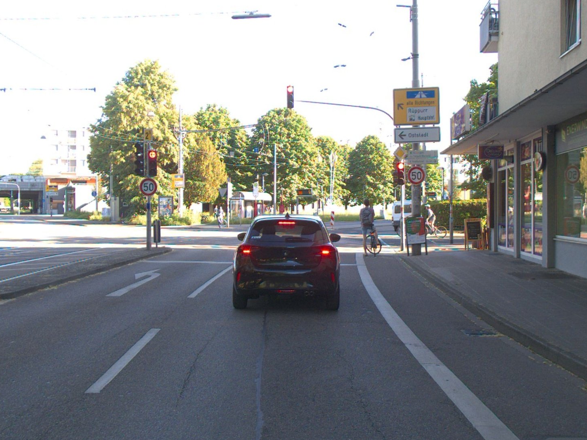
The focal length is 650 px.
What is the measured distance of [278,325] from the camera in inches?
352

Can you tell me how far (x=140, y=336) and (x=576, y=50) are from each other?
33.7ft

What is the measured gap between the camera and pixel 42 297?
11353mm

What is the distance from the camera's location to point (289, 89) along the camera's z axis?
82.2 ft

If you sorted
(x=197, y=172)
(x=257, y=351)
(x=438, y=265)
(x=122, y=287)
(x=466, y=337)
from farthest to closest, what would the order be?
(x=197, y=172) > (x=438, y=265) > (x=122, y=287) > (x=466, y=337) > (x=257, y=351)

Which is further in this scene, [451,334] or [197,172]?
[197,172]

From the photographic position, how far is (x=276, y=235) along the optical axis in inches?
391

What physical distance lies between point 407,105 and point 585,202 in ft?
27.5

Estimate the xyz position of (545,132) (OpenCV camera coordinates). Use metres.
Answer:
(5.96, -1.97, 15.30)

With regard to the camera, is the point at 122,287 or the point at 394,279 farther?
the point at 394,279

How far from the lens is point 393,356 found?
283 inches

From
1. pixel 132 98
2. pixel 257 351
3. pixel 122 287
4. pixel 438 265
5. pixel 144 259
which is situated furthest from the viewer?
pixel 132 98

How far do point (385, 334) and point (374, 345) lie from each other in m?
0.78

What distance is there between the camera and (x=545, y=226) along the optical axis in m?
15.3

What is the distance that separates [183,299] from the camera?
11.3 m

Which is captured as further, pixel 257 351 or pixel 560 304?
pixel 560 304

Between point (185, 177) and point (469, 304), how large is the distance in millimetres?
50405

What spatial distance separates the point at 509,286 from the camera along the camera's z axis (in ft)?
38.8

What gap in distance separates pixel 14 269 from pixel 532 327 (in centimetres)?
1280

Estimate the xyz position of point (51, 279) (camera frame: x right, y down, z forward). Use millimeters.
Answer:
(-4758, 1119, 12952)

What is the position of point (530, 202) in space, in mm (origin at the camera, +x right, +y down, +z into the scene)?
(6563, -478, 17956)

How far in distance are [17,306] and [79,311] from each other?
4.21ft

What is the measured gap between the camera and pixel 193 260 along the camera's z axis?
62.7 ft
